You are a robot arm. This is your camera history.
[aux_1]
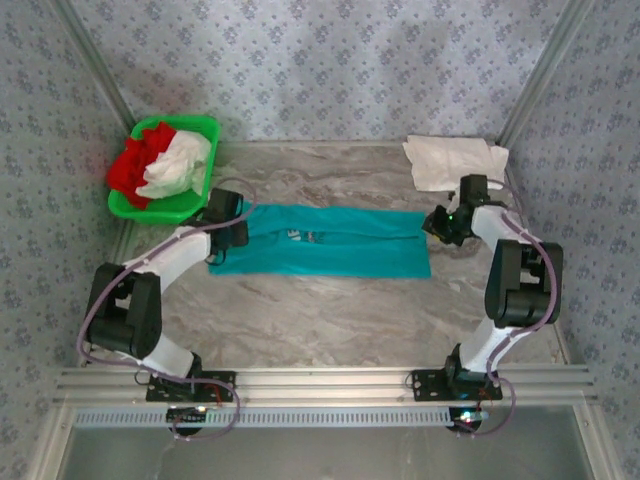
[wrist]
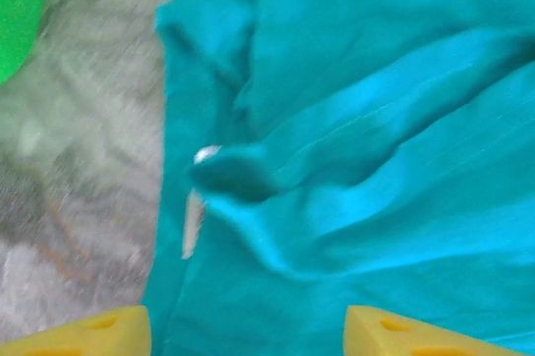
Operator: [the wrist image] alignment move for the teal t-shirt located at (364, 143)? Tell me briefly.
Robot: 4.1 centimetres to the right and 2.6 centimetres up.
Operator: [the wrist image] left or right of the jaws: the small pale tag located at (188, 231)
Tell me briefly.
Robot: Left.
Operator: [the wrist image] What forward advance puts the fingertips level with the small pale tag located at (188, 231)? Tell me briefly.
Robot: 7.0 centimetres in the pointing direction.
